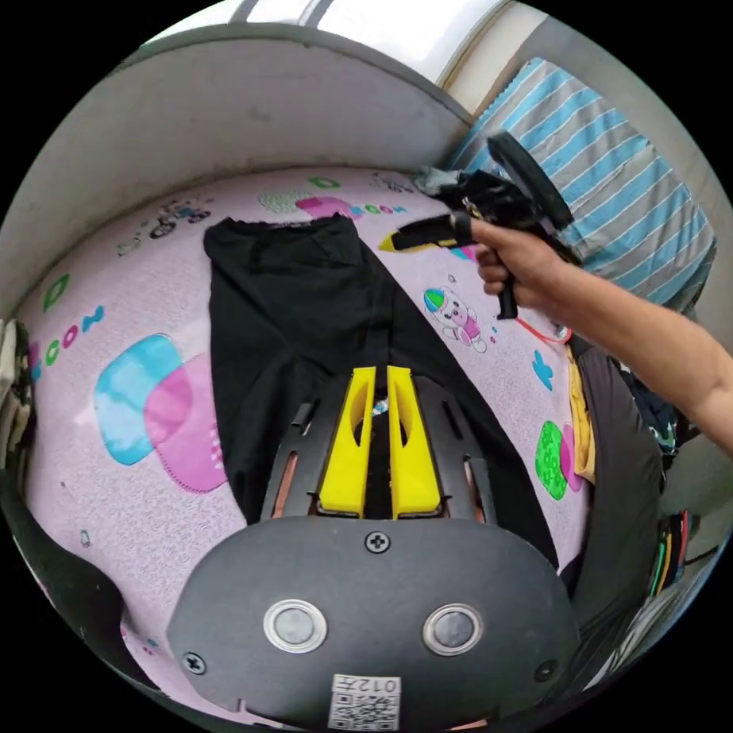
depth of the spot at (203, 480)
Approx. 16.1 centimeters.
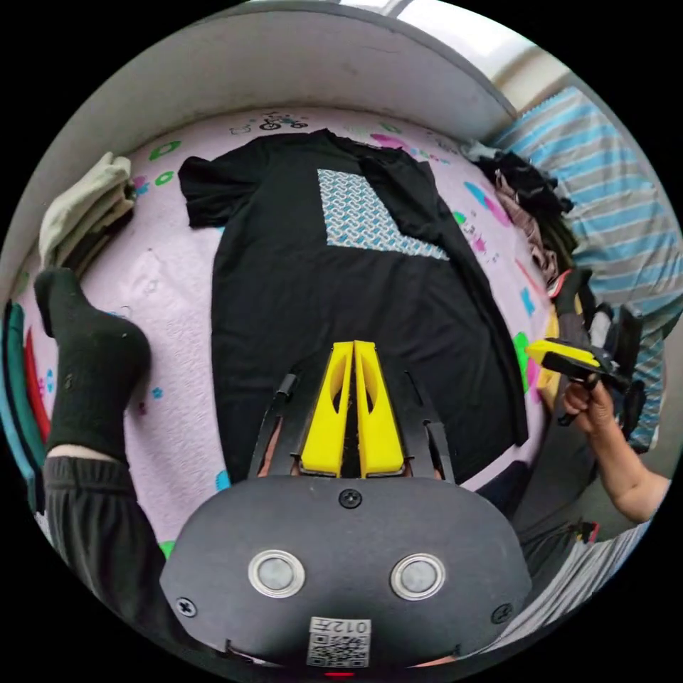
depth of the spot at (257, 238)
Approx. 24.1 centimeters.
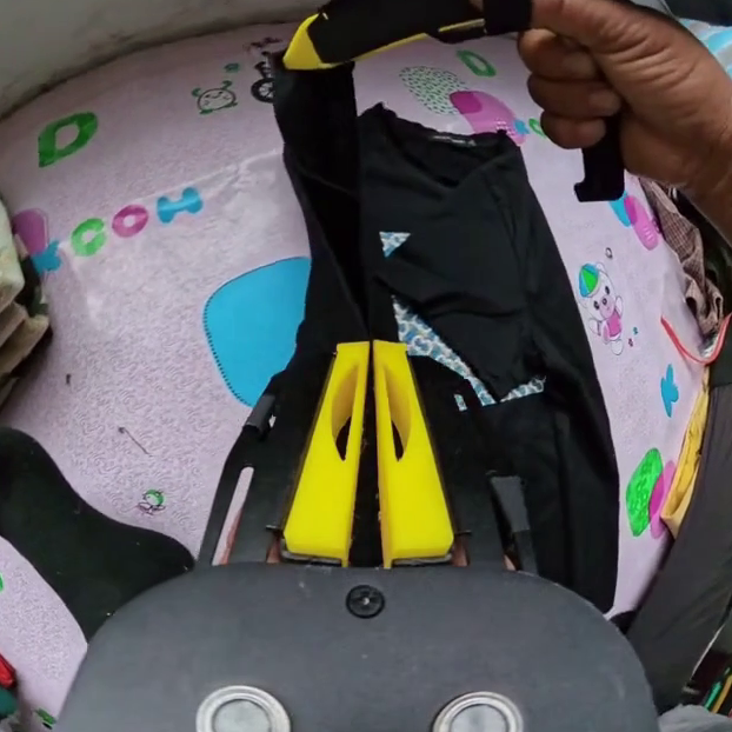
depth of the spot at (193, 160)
Approx. 29.7 centimeters.
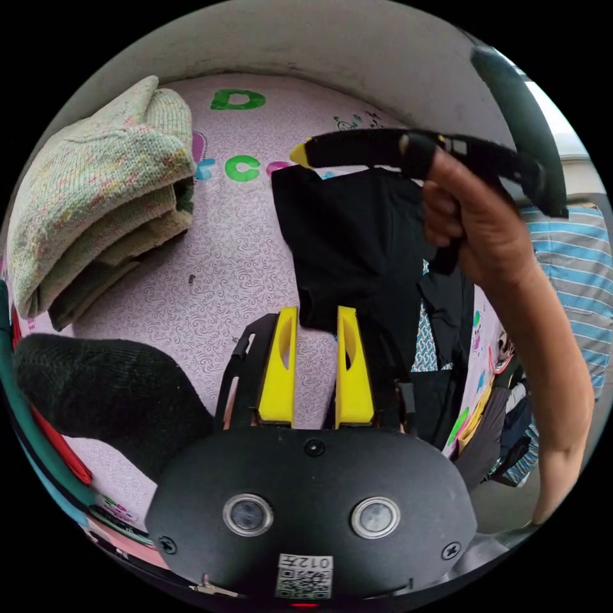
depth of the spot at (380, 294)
Approx. 23.5 centimeters.
